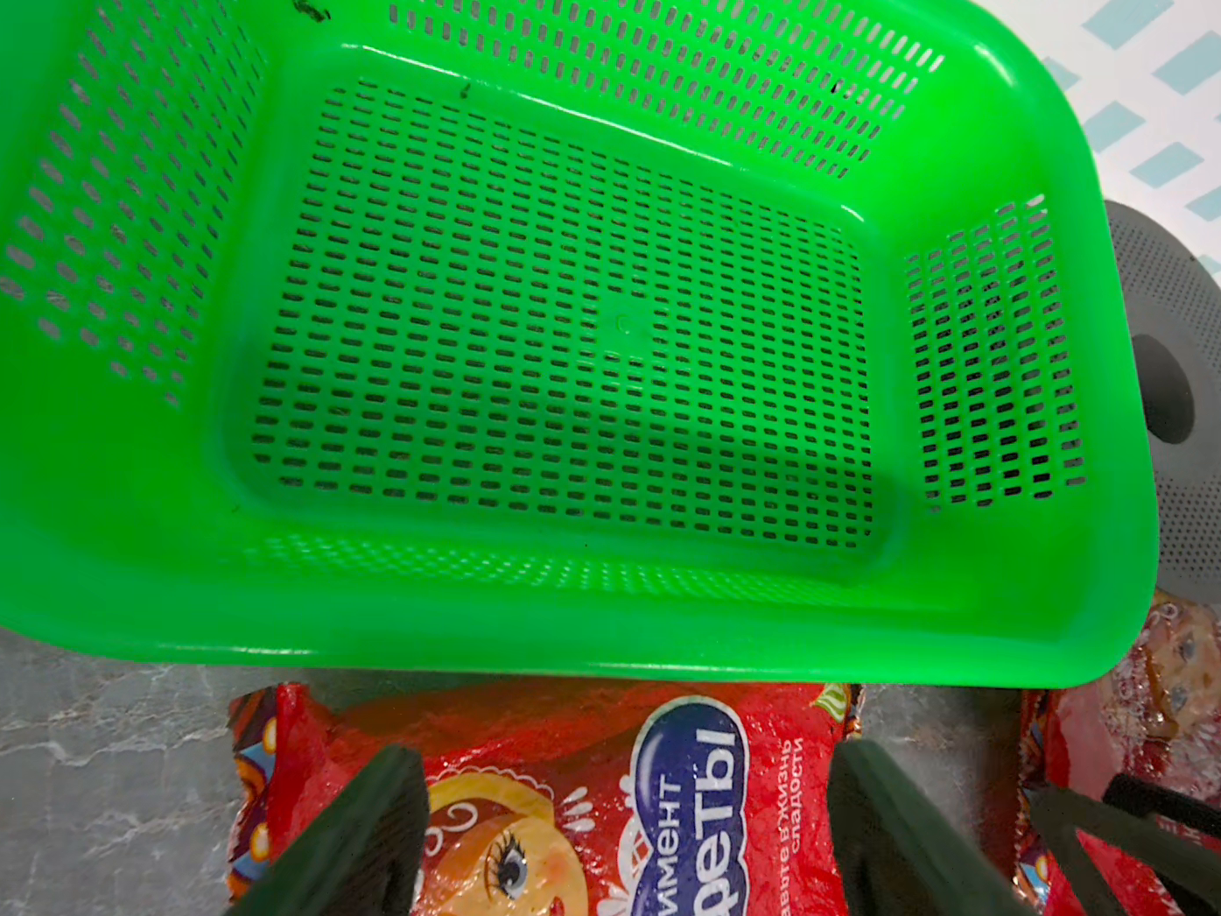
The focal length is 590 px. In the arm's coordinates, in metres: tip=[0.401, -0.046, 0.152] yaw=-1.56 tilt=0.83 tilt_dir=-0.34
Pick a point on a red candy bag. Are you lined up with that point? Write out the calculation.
Red candy bag: pixel (630, 838)
Where the gripper would land if it went straight down: (508, 714)
Gap right in the picture ≈ 0.039 m
Gap up in the picture ≈ -0.034 m
Picture right, in the arm's axes = (cos(yaw), sin(yaw)) = (cos(-1.56), sin(-1.56)) = (0.011, -1.000)
Picture up, in the arm's axes = (-sin(yaw), cos(yaw)) = (1.000, 0.011)
Move = gap right * picture right + gap up * picture up = 0.039 * (0.011, -1.000) + (-0.034) * (1.000, 0.011) = (-0.034, -0.039) m
Goal = tip + move = (0.401, -0.046) + (-0.034, -0.039) = (0.367, -0.085) m
Distance to move = sqrt((-0.034)^2 + (-0.039)^2) = 0.052 m
Lined up (within 0.02 m)? 0.052 >= 0.02, so no
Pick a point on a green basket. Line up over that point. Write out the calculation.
Green basket: pixel (496, 305)
Where the gripper would land if it went straight down: (508, 714)
Gap right in the picture ≈ -0.006 m
Gap up in the picture ≈ 0.151 m
Picture right, in the arm's axes = (cos(yaw), sin(yaw)) = (cos(-1.56), sin(-1.56)) = (0.011, -1.000)
Picture up, in the arm's axes = (-sin(yaw), cos(yaw)) = (1.000, 0.011)
Move = gap right * picture right + gap up * picture up = -0.006 * (0.011, -1.000) + 0.151 * (1.000, 0.011) = (0.151, 0.008) m
Goal = tip + move = (0.401, -0.046) + (0.151, 0.008) = (0.552, -0.038) m
Distance to move = sqrt(0.151^2 + 0.008^2) = 0.151 m
Already lined up (within 0.02 m)? 0.151 >= 0.02, so no
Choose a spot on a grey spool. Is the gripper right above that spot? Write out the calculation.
Grey spool: pixel (1214, 426)
Where the gripper would land if it went straight down: (508, 714)
Gap right in the picture ≈ 0.353 m
Gap up in the picture ≈ 0.117 m
Picture right, in the arm's axes = (cos(yaw), sin(yaw)) = (cos(-1.56), sin(-1.56)) = (0.011, -1.000)
Picture up, in the arm's axes = (-sin(yaw), cos(yaw)) = (1.000, 0.011)
Move = gap right * picture right + gap up * picture up = 0.353 * (0.011, -1.000) + 0.117 * (1.000, 0.011) = (0.121, -0.352) m
Goal = tip + move = (0.401, -0.046) + (0.121, -0.352) = (0.522, -0.398) m
Distance to move = sqrt(0.121^2 + (-0.352)^2) = 0.372 m
Lined up (within 0.02 m)? 0.372 >= 0.02, so no
